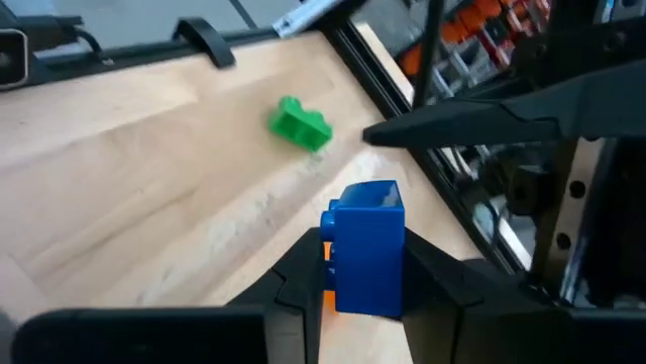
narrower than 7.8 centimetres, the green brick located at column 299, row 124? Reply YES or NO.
YES

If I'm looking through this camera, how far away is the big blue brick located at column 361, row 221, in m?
~0.090 metres

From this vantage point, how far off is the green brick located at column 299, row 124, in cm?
~34.5 centimetres

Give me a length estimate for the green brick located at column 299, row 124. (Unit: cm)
~6.4 centimetres

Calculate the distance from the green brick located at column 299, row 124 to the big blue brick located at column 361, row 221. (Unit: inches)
~10.5 inches

